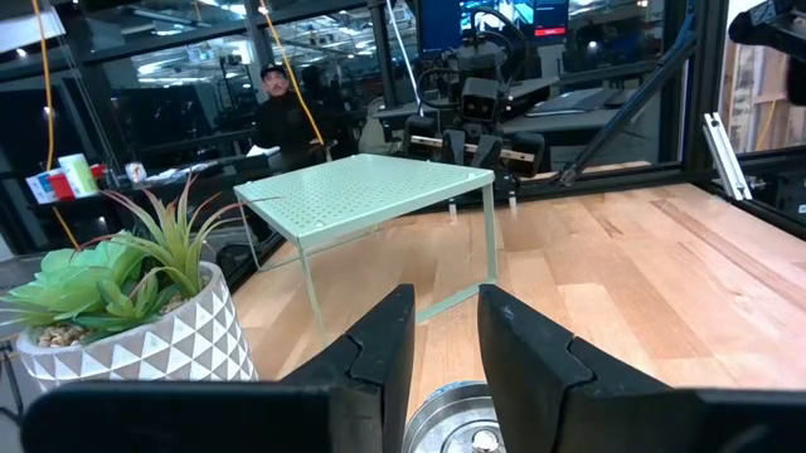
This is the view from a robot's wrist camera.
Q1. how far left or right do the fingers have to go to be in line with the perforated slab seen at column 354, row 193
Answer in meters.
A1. Left by 0.069 m

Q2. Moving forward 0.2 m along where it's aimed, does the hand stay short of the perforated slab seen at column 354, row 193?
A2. Yes

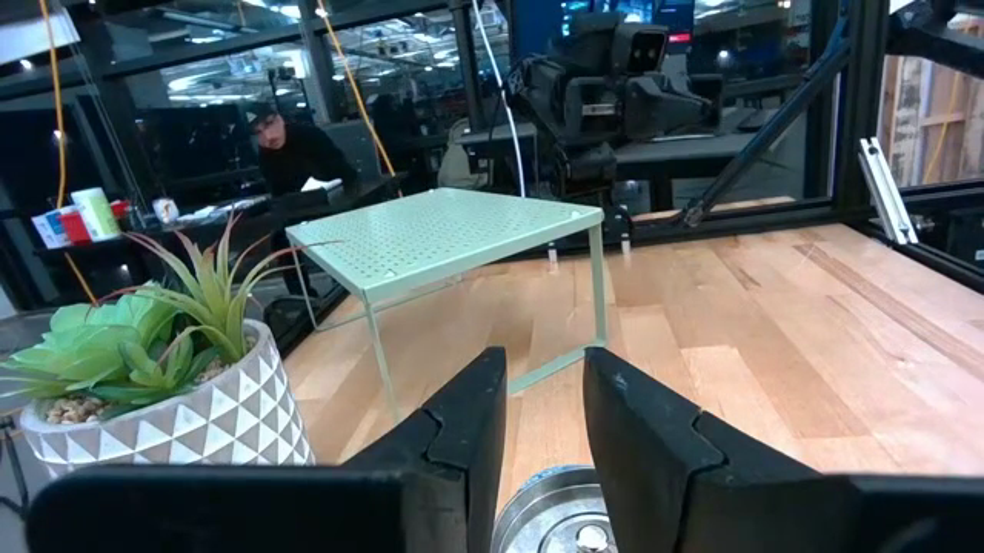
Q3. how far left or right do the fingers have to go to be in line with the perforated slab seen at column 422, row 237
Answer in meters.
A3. Left by 0.079 m

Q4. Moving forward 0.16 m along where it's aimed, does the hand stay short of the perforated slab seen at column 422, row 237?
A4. Yes

